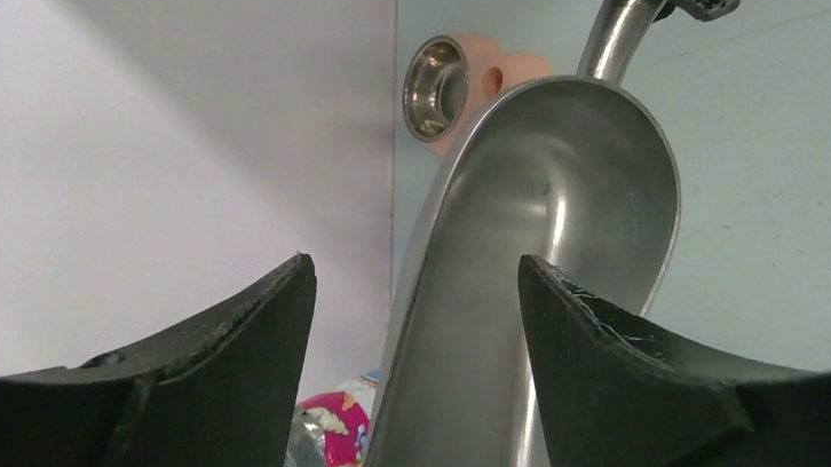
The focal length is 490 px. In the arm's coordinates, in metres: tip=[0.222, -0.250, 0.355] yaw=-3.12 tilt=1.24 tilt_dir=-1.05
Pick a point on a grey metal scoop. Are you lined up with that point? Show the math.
Grey metal scoop: at (555, 188)
Spot straight below the gripper: (805, 255)
Offset right in the image ≈ 0.008 m (measured in the arm's xy plane; from this camera angle, the point appears left of the landing spot)
Offset up in the image ≈ 0.026 m
Image right, in the arm's axes = (cos(yaw), sin(yaw)) = (cos(-3.12), sin(-3.12)) = (-1.000, -0.022)
Image up, in the arm's axes = (-sin(yaw), cos(yaw)) = (0.022, -1.000)
Move = offset right × image right + offset up × image up = 0.008 × (-1.000, -0.022) + 0.026 × (0.022, -1.000) = (-0.007, -0.026) m
New position = tip + move = (0.222, -0.250) + (-0.007, -0.026) = (0.215, -0.276) m
Distance to move = √((-0.007)² + (-0.026)²) = 0.027 m
Lined up (within 0.02 m)? 0.027 ≥ 0.02, so no
